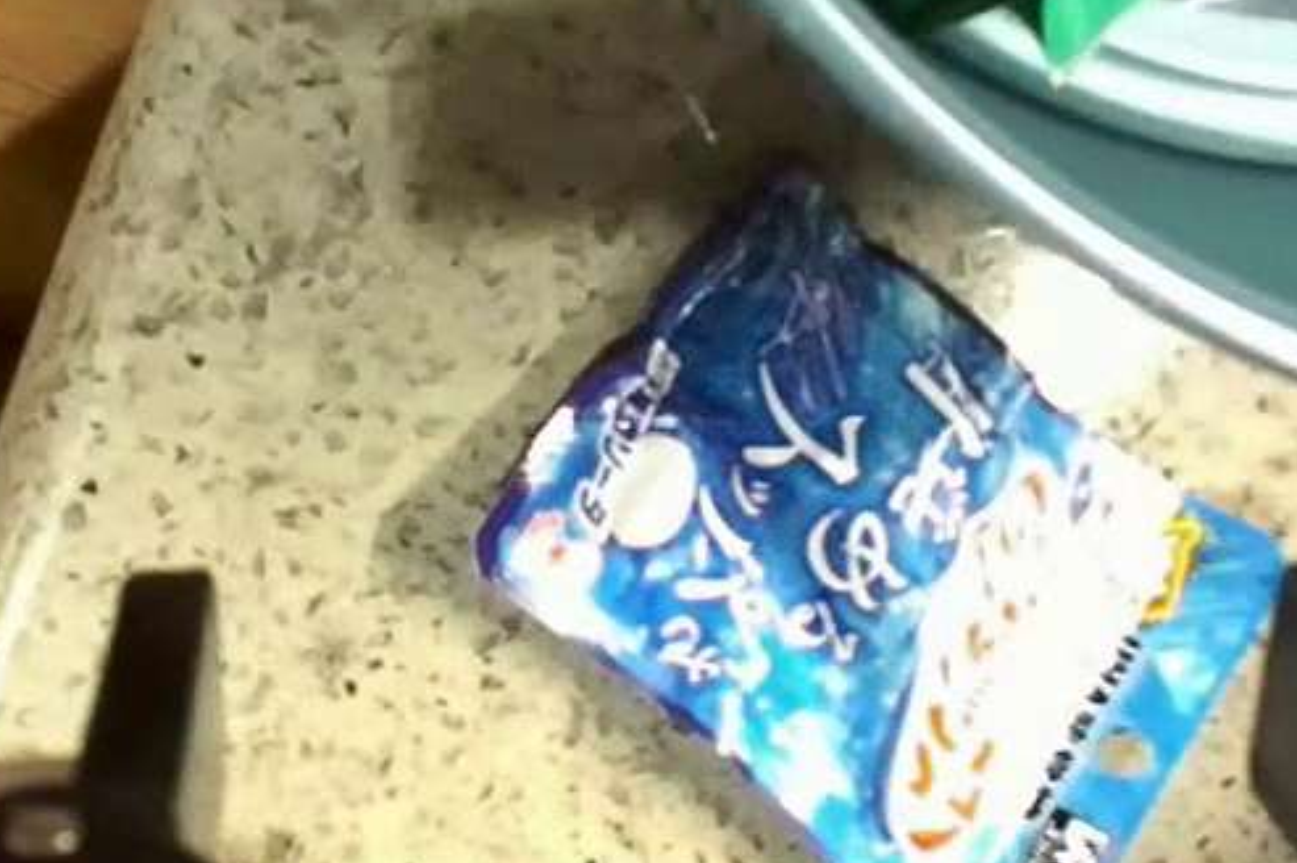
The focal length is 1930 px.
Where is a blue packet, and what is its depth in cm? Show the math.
Pixel: (903, 590)
Opposite edges: (607, 355), (1159, 790)
Apparent size = sqrt((1159 - 607)^2 + (790 - 355)^2) = 703 px
Real size: about 11.3 cm
Depth = focal length * real size / apparent size = 1930 * 11.3 / 703 = 31.0 cm
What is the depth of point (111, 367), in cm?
28.5
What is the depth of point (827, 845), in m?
0.30
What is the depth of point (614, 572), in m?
0.29
